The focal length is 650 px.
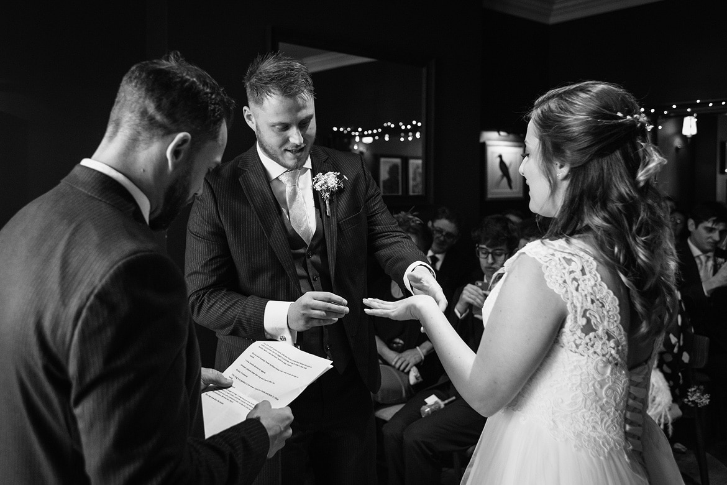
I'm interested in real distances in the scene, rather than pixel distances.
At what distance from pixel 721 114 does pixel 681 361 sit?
4.71m

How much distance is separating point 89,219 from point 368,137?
4.33 metres

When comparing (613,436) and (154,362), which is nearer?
(154,362)

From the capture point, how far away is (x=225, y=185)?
7.25 ft

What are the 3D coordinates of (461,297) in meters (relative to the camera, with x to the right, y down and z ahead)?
(0.56, 0.31, 3.69)

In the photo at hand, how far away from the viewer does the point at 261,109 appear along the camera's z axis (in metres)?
2.20

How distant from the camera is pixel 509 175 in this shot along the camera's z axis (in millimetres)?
7215

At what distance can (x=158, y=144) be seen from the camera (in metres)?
1.10

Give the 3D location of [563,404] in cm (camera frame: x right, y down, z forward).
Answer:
(49, 40, 160)

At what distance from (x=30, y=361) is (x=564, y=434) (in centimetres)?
122

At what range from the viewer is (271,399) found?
5.11 feet

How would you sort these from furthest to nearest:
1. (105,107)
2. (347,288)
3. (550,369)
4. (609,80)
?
(609,80) > (105,107) > (347,288) > (550,369)

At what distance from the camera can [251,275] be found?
7.09 feet

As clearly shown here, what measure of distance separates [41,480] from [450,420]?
267 centimetres

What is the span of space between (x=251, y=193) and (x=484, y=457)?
1.12 metres

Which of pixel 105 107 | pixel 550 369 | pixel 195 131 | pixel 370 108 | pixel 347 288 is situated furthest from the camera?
pixel 370 108

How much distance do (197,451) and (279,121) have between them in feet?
4.23

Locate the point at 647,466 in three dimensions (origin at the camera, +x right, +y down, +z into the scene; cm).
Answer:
(75, 59, 172)

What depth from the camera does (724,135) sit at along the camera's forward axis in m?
8.23

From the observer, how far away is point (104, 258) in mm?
975

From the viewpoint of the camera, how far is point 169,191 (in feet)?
3.77

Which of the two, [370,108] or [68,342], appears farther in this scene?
[370,108]

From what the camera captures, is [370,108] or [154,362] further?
[370,108]
